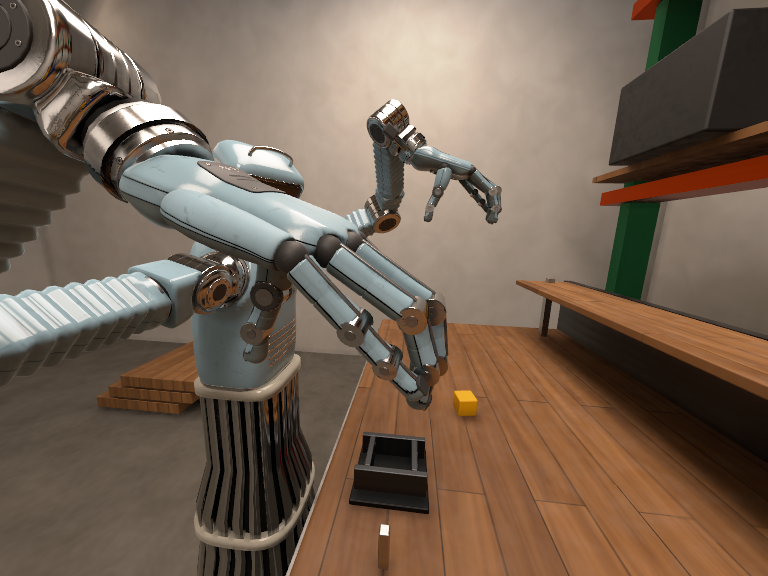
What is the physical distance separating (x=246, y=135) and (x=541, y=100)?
9.805ft

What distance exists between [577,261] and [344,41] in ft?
10.50

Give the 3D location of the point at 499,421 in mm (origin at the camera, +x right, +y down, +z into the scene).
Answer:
(343, 396, 810)

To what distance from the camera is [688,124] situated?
1239mm

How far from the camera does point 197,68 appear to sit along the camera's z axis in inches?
112.25

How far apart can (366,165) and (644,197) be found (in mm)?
2279

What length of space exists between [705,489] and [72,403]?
367.0 cm

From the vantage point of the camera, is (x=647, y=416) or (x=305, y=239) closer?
(x=305, y=239)

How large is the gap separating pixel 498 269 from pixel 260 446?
2758 mm

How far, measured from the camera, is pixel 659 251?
8.834 ft

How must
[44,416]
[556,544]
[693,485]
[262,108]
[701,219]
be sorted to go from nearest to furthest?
[556,544] → [693,485] → [44,416] → [701,219] → [262,108]

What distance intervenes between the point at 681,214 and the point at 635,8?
1.70 metres

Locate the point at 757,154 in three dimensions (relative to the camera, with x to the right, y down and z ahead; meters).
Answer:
(1.820, -0.651, 1.330)

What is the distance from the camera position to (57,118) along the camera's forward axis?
0.466 feet

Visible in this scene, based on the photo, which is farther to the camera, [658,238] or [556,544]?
[658,238]

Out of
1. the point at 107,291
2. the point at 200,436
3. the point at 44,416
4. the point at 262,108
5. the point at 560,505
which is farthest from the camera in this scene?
the point at 262,108

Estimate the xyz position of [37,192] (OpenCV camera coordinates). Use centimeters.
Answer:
(-22.7, -6.3, 17.9)

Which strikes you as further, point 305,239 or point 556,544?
point 556,544

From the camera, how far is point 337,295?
136mm

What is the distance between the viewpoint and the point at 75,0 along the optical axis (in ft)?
9.36

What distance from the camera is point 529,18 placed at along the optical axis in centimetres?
247.6

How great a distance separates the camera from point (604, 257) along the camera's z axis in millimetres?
2780

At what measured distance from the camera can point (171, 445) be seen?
5.974 ft
